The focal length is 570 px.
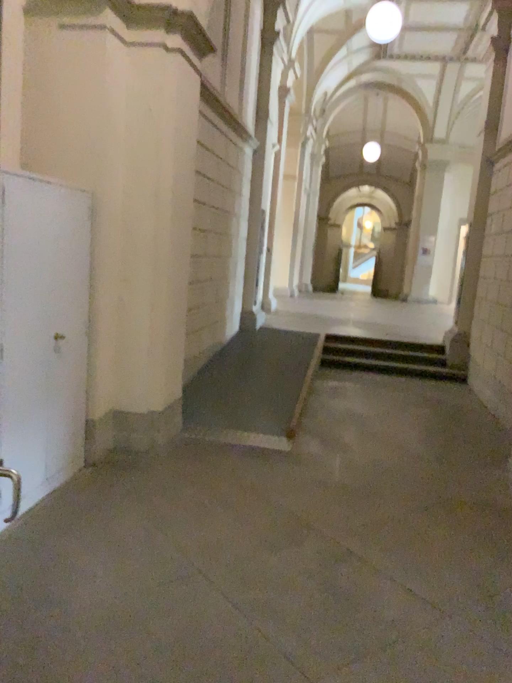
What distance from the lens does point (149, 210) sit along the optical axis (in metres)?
4.07

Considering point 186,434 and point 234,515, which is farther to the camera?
point 186,434

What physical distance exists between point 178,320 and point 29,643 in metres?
2.68

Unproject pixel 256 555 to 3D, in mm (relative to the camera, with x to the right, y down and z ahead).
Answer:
(5, 1170, 3025)

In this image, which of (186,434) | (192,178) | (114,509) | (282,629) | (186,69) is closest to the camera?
(282,629)

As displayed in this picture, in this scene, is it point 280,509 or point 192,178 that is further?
point 192,178

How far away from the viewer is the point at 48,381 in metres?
3.32

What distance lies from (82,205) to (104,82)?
2.84ft

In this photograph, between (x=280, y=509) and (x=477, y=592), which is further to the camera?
(x=280, y=509)

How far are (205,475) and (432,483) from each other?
1.66 meters

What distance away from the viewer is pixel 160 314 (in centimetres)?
426

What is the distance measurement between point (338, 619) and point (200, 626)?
624mm

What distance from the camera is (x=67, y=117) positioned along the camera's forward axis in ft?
12.1

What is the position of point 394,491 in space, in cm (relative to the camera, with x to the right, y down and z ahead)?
(98, 110, 399)

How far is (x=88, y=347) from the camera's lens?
3.85 m

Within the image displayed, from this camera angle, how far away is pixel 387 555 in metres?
3.14

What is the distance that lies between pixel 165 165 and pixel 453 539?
3127 mm

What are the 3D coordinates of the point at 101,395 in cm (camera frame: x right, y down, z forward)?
(-110, 43, 407)

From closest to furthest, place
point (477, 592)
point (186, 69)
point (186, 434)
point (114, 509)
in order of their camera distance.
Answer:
point (477, 592) → point (114, 509) → point (186, 69) → point (186, 434)

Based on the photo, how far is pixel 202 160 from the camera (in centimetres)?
475

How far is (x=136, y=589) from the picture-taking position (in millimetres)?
2646

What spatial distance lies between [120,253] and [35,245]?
93cm

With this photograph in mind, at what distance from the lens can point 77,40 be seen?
3602mm
